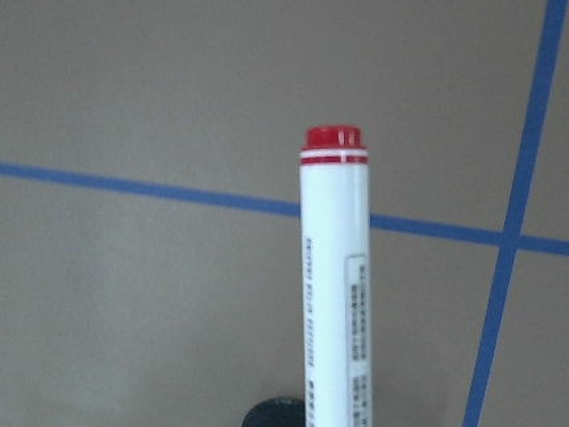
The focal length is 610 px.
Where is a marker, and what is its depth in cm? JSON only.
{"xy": [335, 154], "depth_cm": 11.7}
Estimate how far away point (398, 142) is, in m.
0.366
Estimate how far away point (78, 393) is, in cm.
50.1
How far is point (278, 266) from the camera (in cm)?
40.9
